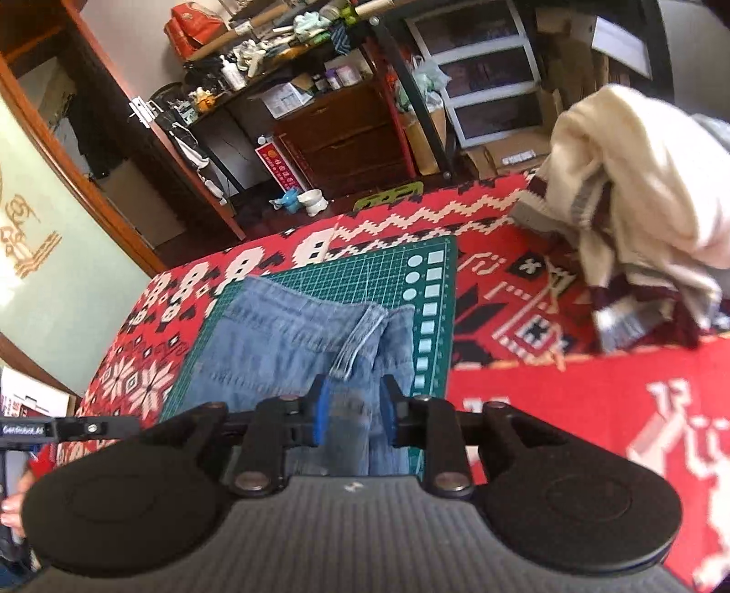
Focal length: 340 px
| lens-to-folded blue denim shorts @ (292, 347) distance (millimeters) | 239 |
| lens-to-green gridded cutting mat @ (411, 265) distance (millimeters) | 284 |
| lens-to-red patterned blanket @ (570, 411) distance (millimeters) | 148 |
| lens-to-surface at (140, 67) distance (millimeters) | 1500 |
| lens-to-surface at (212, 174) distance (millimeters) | 1656 |
